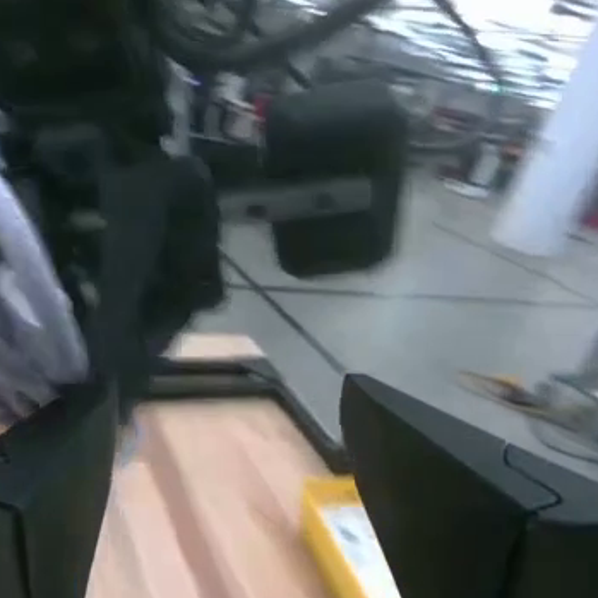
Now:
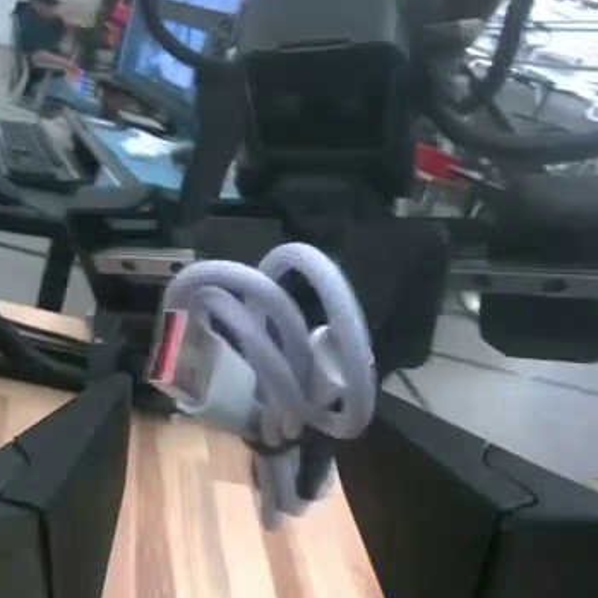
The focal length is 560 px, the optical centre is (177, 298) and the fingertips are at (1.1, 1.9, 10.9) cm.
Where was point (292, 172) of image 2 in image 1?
[46, 126]
